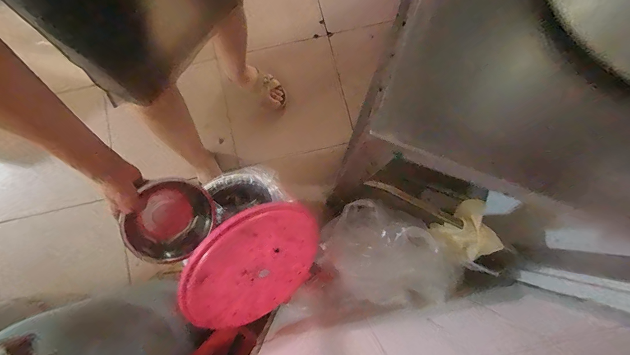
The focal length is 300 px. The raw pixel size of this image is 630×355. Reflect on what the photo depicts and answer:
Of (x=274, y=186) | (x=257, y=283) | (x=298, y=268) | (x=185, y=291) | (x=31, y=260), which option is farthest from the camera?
(x=31, y=260)

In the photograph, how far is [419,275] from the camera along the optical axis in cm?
57.9

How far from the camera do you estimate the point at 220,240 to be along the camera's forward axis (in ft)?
1.531

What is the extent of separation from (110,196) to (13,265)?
2.651 ft

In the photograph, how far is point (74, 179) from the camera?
3.616 ft

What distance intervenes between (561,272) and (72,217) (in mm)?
1376

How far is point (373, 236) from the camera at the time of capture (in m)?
0.568

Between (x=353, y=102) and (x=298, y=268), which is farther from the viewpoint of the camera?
(x=353, y=102)

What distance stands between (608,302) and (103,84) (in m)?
0.898

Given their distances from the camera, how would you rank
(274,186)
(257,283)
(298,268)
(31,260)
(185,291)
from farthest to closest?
(31,260) > (274,186) > (298,268) > (257,283) > (185,291)

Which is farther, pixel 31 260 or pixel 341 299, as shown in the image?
pixel 31 260

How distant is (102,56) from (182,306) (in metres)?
0.426

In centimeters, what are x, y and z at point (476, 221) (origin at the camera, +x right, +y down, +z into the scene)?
(29.4, 7.9, 55.4)

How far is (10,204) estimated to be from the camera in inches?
39.59

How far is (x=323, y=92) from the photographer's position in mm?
1070

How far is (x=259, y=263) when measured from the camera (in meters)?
0.529

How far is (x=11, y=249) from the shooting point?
953 millimetres

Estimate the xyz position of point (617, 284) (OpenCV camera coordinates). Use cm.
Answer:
(43.0, 15.3, 43.4)

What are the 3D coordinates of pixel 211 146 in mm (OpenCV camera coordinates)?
(-346, -104, 1022)

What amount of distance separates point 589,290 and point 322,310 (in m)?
0.464

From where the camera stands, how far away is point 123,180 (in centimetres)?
46.0

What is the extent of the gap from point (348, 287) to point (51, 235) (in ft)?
3.355

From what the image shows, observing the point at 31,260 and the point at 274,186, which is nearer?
the point at 274,186
